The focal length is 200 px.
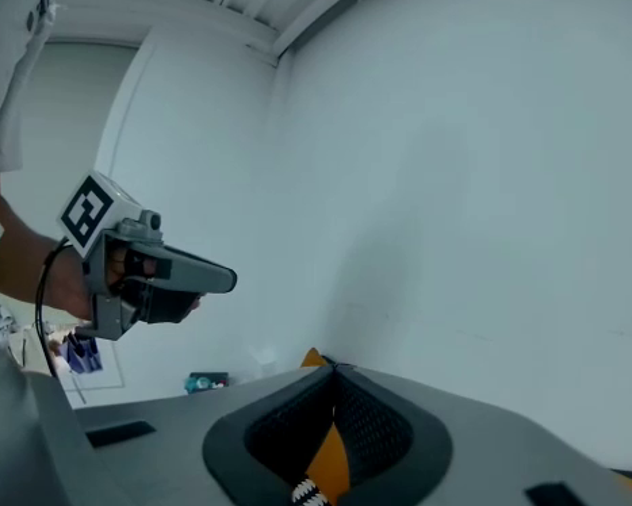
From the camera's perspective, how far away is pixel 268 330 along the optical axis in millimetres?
1404

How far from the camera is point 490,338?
1.358 ft

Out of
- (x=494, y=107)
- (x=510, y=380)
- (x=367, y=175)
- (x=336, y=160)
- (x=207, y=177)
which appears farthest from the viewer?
(x=207, y=177)

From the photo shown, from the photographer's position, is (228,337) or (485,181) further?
(228,337)

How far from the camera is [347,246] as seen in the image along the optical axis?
2.815 ft

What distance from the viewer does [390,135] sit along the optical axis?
701 mm

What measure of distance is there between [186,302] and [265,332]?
1355 millimetres

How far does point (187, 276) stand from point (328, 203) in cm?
84.9

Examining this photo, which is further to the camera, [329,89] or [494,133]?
[329,89]

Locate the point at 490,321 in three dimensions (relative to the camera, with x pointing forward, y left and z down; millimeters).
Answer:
(421, -467, 184)

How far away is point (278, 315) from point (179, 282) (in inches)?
47.05

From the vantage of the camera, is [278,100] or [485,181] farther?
[278,100]

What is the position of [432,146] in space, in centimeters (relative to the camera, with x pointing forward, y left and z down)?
(57.3, -37.7, -35.8)

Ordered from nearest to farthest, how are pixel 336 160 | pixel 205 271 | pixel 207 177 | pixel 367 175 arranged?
pixel 205 271 < pixel 367 175 < pixel 336 160 < pixel 207 177

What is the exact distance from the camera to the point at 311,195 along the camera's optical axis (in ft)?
3.505

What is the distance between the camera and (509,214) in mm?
400

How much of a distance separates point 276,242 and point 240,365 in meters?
0.948

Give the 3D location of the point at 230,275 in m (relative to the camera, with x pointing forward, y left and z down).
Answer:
(0.198, 0.085, 0.022)

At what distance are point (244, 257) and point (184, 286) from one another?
4.275 ft

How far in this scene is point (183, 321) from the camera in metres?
1.158

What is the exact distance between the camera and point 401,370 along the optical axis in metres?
0.619

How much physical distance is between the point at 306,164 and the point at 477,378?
4.031 ft

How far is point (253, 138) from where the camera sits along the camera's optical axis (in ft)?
4.688
